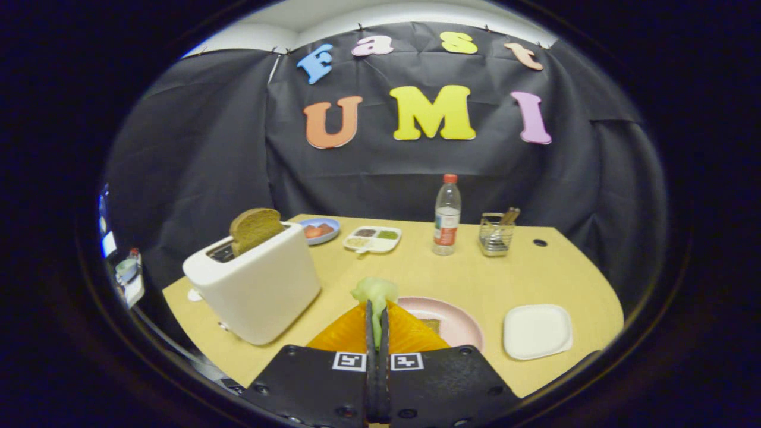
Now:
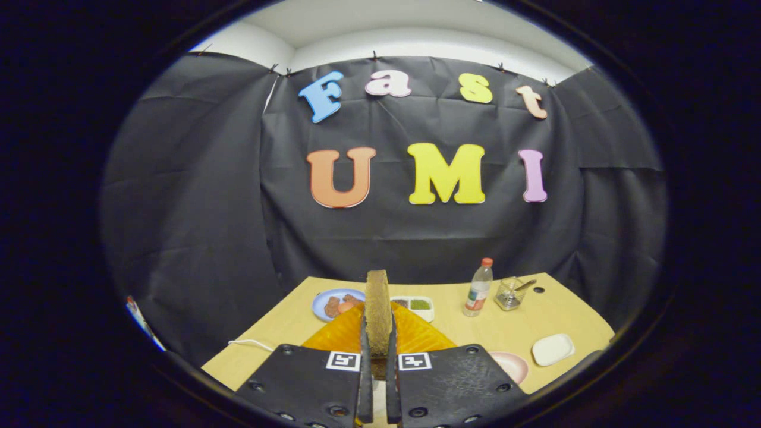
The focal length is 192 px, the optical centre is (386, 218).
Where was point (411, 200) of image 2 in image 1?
[396, 136]
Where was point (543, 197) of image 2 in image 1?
[546, 140]
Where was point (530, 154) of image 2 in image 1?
[525, 96]
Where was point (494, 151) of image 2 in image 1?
[483, 93]
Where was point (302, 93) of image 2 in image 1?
[299, 63]
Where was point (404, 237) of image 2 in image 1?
[389, 172]
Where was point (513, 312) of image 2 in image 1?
[498, 260]
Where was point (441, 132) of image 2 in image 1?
[423, 77]
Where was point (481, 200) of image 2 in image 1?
[471, 136]
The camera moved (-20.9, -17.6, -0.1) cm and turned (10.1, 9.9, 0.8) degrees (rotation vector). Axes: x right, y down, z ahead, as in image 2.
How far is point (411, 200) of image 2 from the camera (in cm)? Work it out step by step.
Same point in image 1: (396, 136)
Lens distortion: too large to triangulate
Estimated depth ≈ 81.4 cm
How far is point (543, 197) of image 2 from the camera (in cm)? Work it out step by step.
Same point in image 1: (546, 140)
Lens distortion: too large to triangulate
Estimated depth ≈ 74.1 cm
